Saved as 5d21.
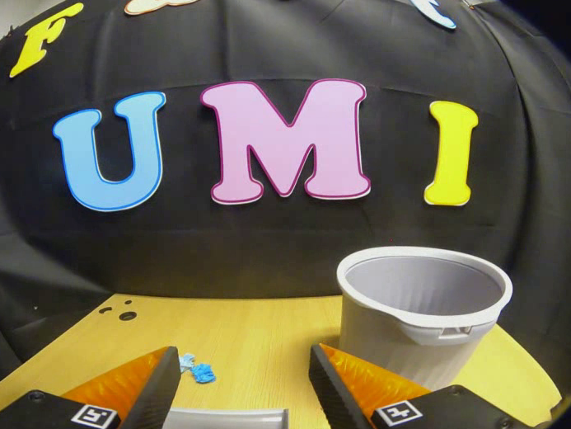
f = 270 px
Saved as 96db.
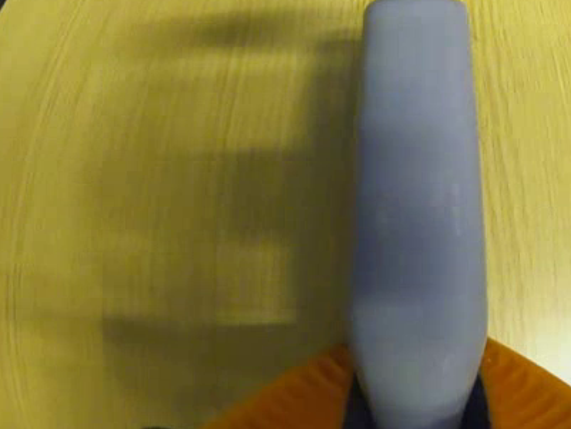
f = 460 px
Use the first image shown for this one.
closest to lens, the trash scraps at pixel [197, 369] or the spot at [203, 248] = The trash scraps at pixel [197, 369]
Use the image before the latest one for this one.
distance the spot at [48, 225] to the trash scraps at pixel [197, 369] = 595 mm
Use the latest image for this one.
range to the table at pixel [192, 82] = 209 mm
